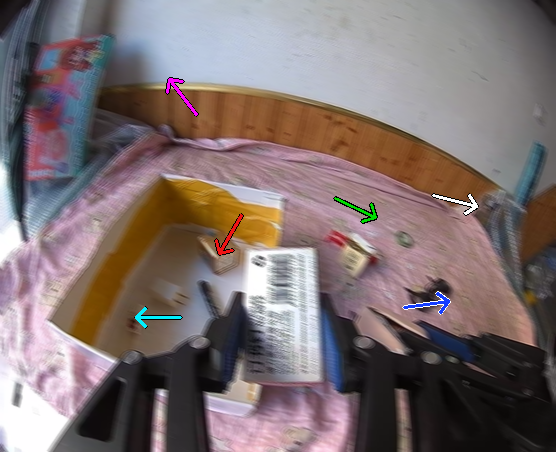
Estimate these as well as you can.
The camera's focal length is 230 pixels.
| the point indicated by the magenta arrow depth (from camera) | 610 millimetres |
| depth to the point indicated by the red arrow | 349 millimetres |
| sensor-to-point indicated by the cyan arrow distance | 265 millimetres |
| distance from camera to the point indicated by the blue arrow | 409 millimetres |
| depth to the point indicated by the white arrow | 712 millimetres |
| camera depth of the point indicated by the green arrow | 615 millimetres |
